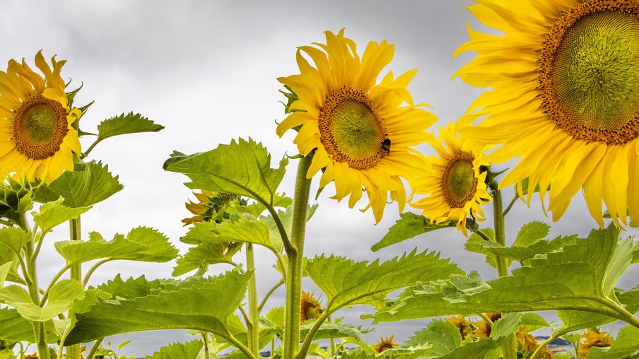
Distance, the sunflower center disc at (601, 69) to the large yellow sunflower at (588, 66)? Measure in inches. Answer: 0.7
depth check: the large green leaf at (528, 283) vs the surface at (563, 52), which is farther Answer: surface at (563, 52)
Work out how far the sunflower center disc at (601, 69) is from the camera's viewpoint. Measure in inches. Answer: 30.5
How far is the large yellow sunflower at (588, 66) from me, looking through this camera? Measure in inches. Answer: 31.1
How far from the camera would you say the surface at (618, 143) is? Measure in inches. Answer: 29.9
How far off is the surface at (563, 52) from the large green leaf at (528, 283)? Measure in inches. Answer: 10.6
Between the surface at (560, 145) and the surface at (618, 143), how far is it? Measure in inches. Answer: 2.8
Say the depth of the surface at (497, 51). Measure in inches. Answer: 33.1
